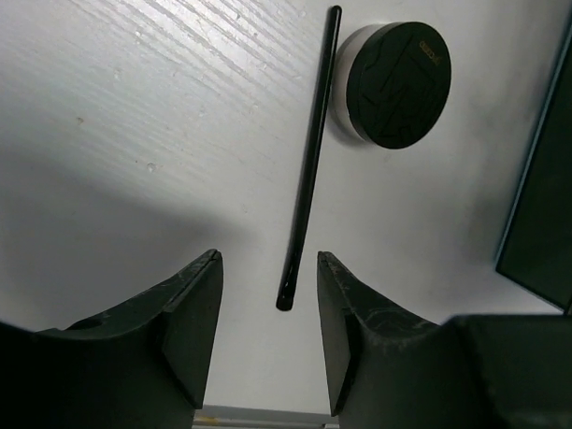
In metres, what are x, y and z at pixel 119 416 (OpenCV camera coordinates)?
(-0.030, 0.036, 0.064)

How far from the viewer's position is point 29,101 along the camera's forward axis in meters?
0.139

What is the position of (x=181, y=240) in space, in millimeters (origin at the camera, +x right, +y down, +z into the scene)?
(-54, 14, 190)

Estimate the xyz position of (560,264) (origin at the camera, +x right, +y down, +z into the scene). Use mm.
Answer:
(210, 39, 279)

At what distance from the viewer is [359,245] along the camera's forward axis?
250 mm

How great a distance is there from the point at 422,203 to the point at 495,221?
0.319 ft

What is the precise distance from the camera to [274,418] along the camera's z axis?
282 mm

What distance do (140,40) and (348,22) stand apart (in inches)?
4.02

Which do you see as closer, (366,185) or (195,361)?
(195,361)

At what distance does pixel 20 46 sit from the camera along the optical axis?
132mm

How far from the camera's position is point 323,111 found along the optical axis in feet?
0.639

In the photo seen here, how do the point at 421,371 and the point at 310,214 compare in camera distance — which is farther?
the point at 310,214

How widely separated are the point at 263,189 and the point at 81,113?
3.63 inches

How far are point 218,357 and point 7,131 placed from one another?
0.166 meters

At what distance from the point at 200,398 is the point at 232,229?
0.332 ft

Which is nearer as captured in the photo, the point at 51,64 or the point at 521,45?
the point at 51,64

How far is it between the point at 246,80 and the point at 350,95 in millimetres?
51

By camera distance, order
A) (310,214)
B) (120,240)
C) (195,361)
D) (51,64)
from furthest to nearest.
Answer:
(310,214), (120,240), (51,64), (195,361)

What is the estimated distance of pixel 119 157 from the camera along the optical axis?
16.2 centimetres

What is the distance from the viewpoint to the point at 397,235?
264 millimetres

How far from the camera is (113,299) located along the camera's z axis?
0.185 m

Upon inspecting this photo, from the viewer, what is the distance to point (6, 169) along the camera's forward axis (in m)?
0.144

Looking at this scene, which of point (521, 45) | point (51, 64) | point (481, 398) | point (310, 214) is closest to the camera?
point (481, 398)
